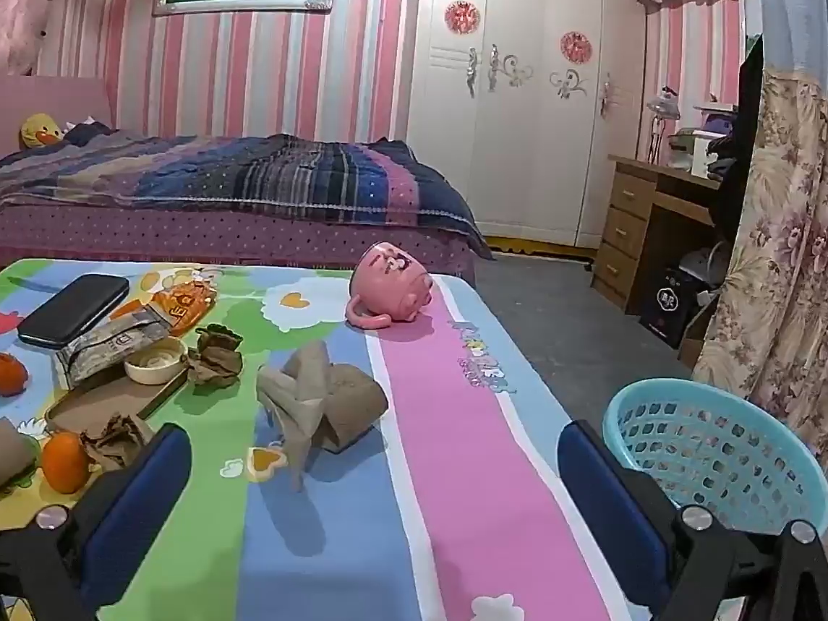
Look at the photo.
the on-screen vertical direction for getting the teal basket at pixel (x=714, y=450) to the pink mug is up
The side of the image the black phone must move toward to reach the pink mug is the right.
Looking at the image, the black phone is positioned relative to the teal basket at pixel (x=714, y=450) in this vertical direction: up.
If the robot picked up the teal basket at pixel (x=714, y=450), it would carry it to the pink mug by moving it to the left in the frame.
